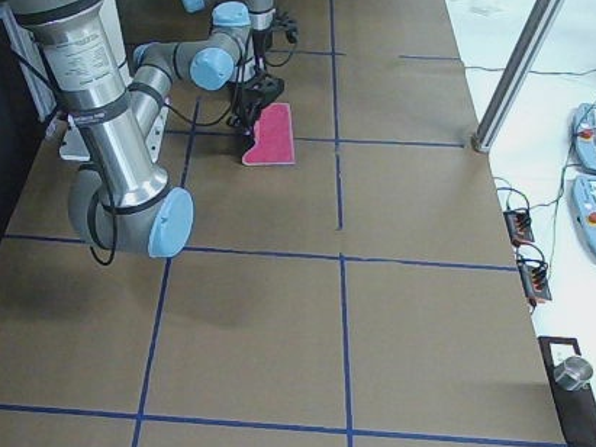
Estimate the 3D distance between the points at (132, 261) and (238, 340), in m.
0.31
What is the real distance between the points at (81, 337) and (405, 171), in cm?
90.4
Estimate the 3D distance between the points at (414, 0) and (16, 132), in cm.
140.8
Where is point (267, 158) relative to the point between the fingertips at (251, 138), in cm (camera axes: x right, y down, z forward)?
4.3, 3.8, 6.4
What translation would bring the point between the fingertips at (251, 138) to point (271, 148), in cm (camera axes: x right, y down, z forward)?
5.6, 0.6, 8.9
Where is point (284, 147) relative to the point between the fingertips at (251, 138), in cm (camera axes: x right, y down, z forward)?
9.2, 0.1, 9.5
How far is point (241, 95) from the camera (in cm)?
121.0
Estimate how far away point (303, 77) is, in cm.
162.7
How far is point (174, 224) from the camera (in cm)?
86.3
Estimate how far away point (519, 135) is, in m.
1.63
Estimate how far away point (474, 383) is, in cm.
106.4
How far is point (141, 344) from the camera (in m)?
1.11
